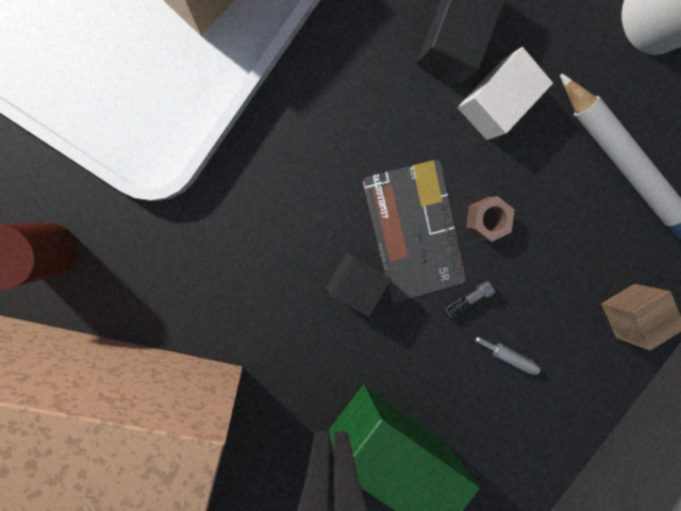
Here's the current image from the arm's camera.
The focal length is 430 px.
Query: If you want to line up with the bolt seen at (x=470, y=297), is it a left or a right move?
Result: Right
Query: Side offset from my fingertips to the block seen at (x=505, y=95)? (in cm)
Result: Right: 11 cm
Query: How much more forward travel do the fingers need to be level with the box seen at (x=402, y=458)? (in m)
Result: 0.12 m
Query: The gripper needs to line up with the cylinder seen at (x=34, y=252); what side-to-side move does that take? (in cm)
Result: Left: 15 cm
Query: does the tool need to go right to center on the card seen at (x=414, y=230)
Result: Yes
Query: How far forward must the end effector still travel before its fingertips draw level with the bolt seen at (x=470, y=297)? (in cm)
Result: 18 cm
